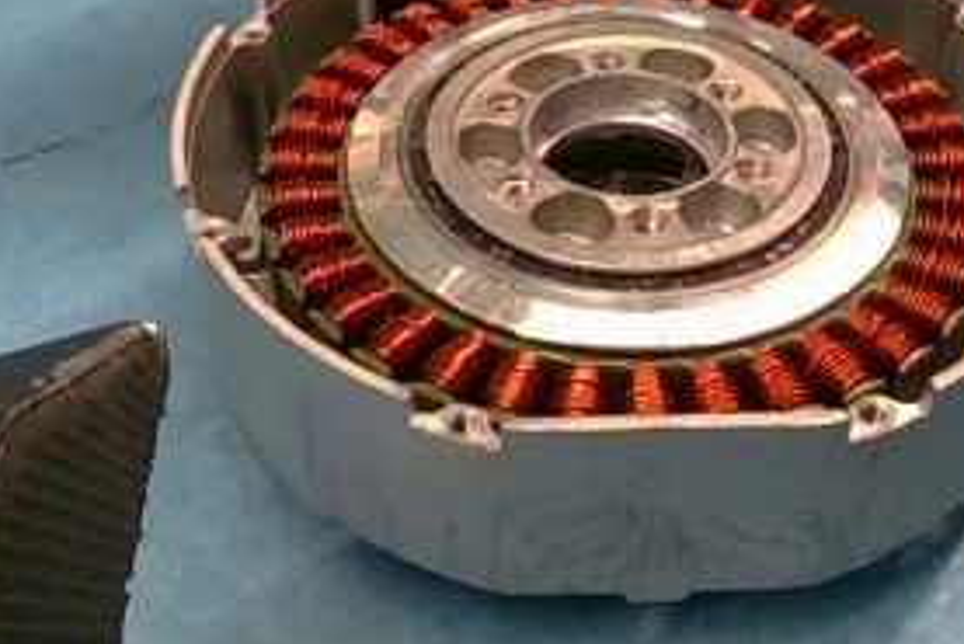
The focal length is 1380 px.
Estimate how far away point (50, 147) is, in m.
0.191
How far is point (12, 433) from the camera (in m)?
0.077
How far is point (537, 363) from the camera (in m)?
0.126
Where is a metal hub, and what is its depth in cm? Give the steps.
Position in the image: (495, 182)
Endpoints: (346, 175), (910, 175)
Size in pixels = 910 - 346 = 564 px
Actual size ≈ 6.0 cm
Distance from the camera = focal length × actual size / size in pixels = 1380 × 6.0 / 564 = 14.7 cm
